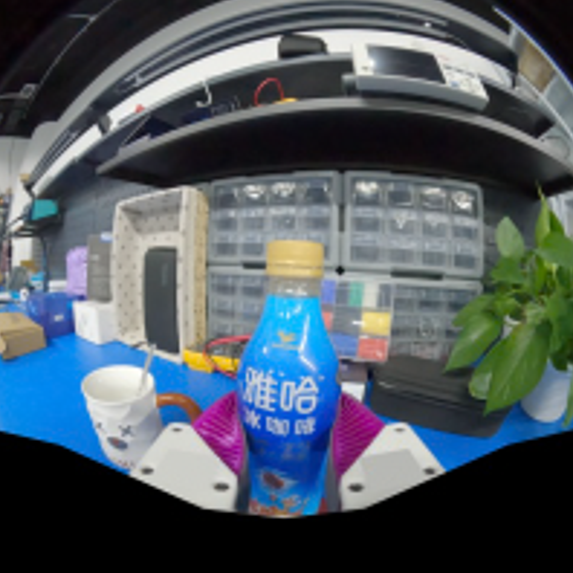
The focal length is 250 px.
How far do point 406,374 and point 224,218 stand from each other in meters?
0.45

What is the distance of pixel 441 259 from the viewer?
39.1 cm

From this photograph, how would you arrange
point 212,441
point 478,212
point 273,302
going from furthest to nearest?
point 478,212, point 273,302, point 212,441

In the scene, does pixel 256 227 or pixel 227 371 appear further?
pixel 256 227

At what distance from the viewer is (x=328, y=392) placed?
0.10 m

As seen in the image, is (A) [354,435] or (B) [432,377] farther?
(B) [432,377]

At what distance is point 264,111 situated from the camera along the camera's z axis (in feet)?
1.06

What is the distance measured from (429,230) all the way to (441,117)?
0.21m

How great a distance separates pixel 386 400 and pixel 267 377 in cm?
27.2

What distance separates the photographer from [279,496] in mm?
106

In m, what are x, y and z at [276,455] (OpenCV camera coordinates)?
(-0.005, 0.081, 0.101)

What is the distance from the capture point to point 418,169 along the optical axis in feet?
1.63

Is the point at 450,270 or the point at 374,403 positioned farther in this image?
the point at 450,270

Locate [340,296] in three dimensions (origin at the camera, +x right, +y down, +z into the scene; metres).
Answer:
(0.087, 0.016, 0.407)

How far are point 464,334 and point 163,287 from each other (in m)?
0.52

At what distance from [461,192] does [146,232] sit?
2.352 ft

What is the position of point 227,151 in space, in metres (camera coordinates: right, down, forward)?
(-0.130, -0.295, 0.488)

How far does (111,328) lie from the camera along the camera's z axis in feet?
1.75

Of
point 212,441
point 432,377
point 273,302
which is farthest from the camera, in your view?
point 432,377

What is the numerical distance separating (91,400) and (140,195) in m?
0.90

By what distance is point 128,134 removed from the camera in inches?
25.25

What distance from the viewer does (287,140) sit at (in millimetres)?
428

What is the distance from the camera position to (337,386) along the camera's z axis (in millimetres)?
110
